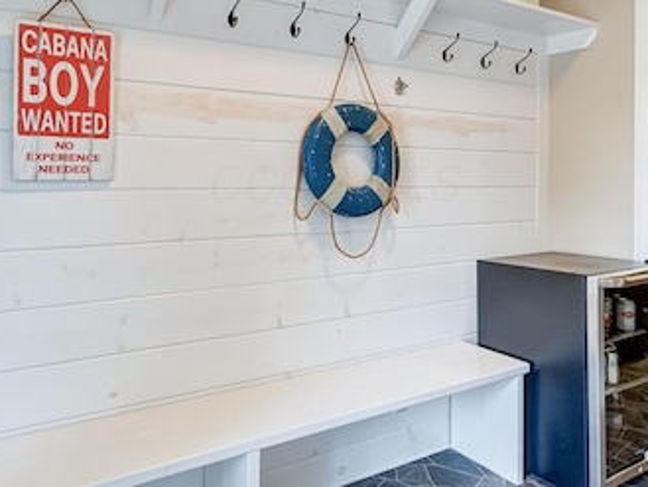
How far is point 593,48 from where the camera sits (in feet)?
7.36

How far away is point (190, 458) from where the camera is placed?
1.42 meters

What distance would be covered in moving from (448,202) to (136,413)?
133cm

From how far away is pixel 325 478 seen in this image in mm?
2069

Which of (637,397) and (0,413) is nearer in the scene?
(0,413)

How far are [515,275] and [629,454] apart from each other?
2.36 ft

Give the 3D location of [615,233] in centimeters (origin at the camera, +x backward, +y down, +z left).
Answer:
(-225, -5, -119)

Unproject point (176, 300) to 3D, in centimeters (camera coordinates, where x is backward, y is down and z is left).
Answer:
(-168, 16, 43)

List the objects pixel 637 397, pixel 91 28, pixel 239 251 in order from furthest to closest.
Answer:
pixel 637 397
pixel 239 251
pixel 91 28

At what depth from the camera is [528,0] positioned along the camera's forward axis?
6.93 ft

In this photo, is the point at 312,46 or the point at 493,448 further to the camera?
the point at 493,448

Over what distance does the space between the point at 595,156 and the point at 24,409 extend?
2208 millimetres

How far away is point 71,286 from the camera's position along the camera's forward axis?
1534 millimetres

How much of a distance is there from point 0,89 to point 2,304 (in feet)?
1.78

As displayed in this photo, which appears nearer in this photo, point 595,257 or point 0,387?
point 0,387

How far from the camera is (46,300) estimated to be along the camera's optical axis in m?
1.51

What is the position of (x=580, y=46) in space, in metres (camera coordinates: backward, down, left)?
(-2.27, -0.84, -1.09)

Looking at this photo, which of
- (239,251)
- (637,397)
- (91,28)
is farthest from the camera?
(637,397)

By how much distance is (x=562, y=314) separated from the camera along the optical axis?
6.39ft

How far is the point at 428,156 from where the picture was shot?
7.02 feet

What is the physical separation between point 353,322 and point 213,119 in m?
0.87

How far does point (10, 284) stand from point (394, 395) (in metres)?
1.13

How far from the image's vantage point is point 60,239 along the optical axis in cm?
150
